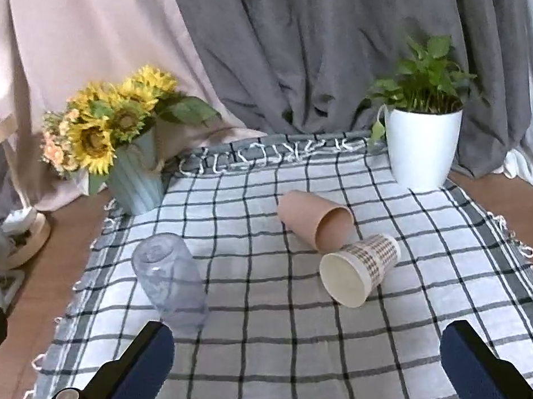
[request] Determine whether the white checked paper cup is wider than 3 centimeters. (yes/no)
[reply] yes
[request] If I'm looking through this camera, how far away is the white plant pot? [centimeters]
[reply] about 54.9 centimeters
[request] which is deeper the sunflower vase at <136, 184> or the checked cloth
[reply] the sunflower vase
[request] What would a ruler say the white checked paper cup is, lengthwise? [centimeters]
[reply] about 10.0 centimeters
